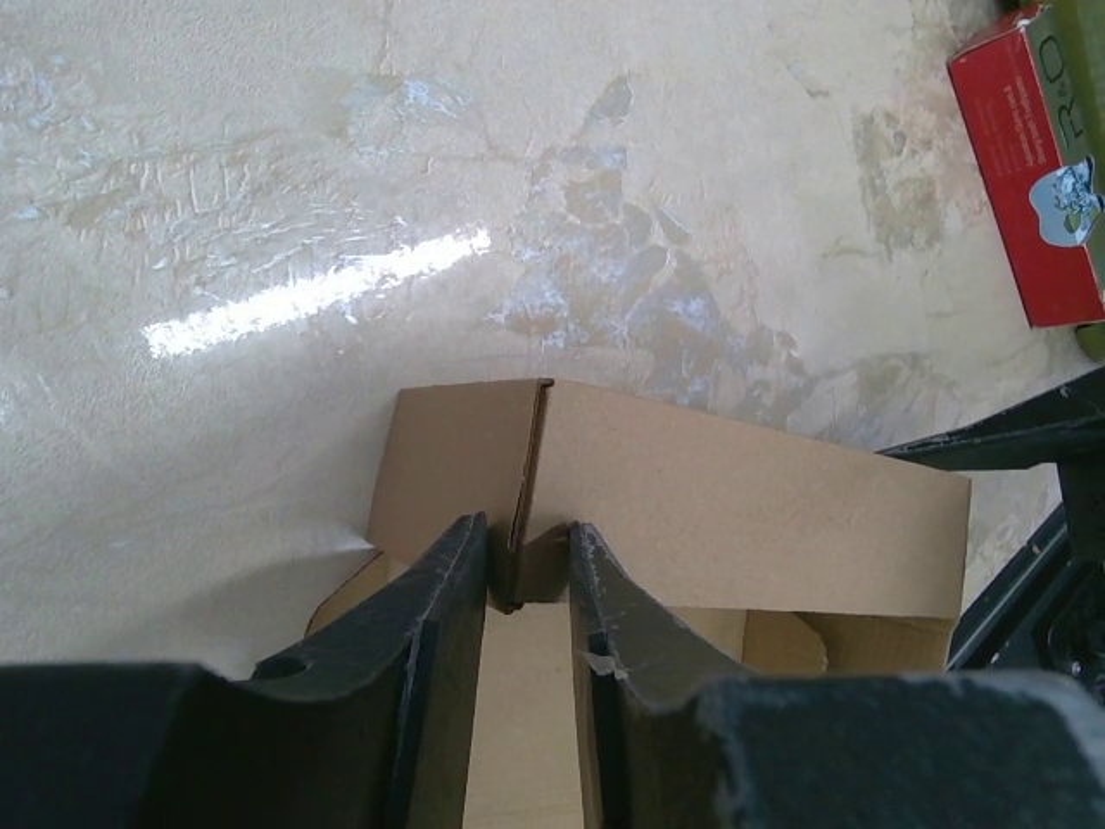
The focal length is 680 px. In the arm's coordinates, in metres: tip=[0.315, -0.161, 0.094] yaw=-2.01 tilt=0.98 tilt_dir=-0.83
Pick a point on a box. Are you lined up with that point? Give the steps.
Box: at (745, 501)
Where the gripper would land if it went straight down: (526, 531)
Error right in the image ~ 0.061 m
Error up in the image ~ 0.004 m
Image right, in the arm's axes = (cos(yaw), sin(yaw)) = (cos(-2.01), sin(-2.01)) = (-0.425, -0.905)
Image up, in the arm's axes = (-sin(yaw), cos(yaw)) = (0.905, -0.425)
Move = error right * image right + error up * image up = 0.061 * (-0.425, -0.905) + 0.004 * (0.905, -0.425) = (-0.022, -0.057) m
New position = tip + move = (0.315, -0.161) + (-0.022, -0.057) = (0.293, -0.218) m
Length of the move = sqrt((-0.022)**2 + (-0.057)**2) = 0.061 m
Lined up (within 0.02 m)? 0.061 >= 0.02, so no
